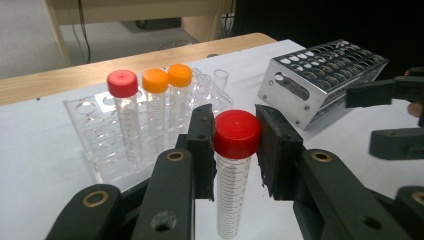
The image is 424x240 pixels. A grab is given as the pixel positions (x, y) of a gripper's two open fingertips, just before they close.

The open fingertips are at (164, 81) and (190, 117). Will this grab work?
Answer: Yes

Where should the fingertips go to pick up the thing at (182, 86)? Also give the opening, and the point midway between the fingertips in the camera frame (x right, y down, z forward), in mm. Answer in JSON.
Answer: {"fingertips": [[140, 84], [207, 114]], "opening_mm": 74, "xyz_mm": [-36, -20, 200]}

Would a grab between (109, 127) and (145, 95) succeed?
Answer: Yes

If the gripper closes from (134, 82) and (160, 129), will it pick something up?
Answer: No

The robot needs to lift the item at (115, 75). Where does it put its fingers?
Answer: [[102, 110], [150, 108]]

